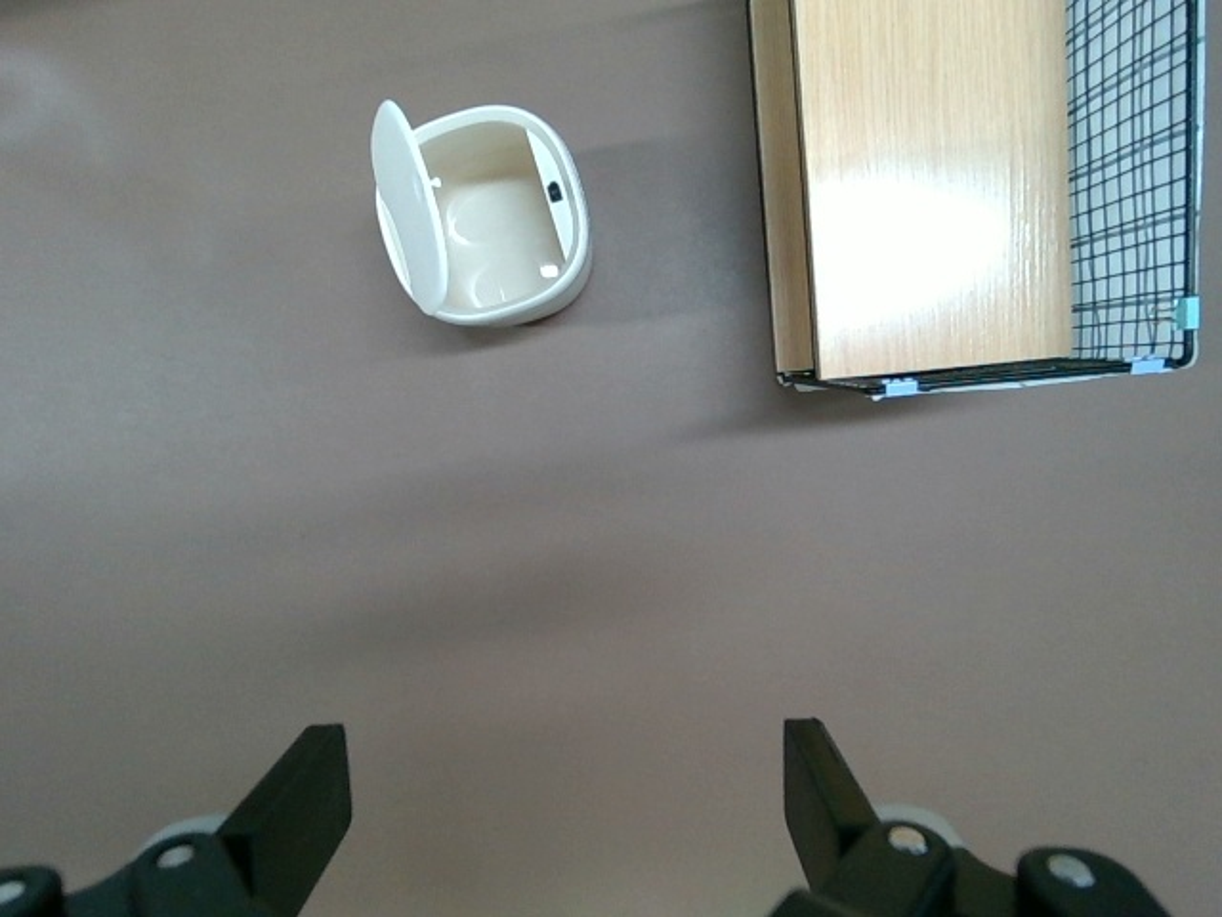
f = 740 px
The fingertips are 47.0 centimeters off the work surface.
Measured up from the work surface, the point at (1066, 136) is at 15.8 centimeters.
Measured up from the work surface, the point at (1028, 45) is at 15.8 centimeters.
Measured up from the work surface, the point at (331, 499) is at 0.0 centimeters.
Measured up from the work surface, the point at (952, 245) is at 15.8 centimeters.
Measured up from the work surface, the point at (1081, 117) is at 16.8 centimeters.
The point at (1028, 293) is 15.7 centimeters above the work surface.
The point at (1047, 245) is 15.7 centimeters above the work surface.
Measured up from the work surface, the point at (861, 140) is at 16.0 centimeters.
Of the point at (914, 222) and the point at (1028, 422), the point at (914, 222) is higher.
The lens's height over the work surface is 61.6 centimeters.
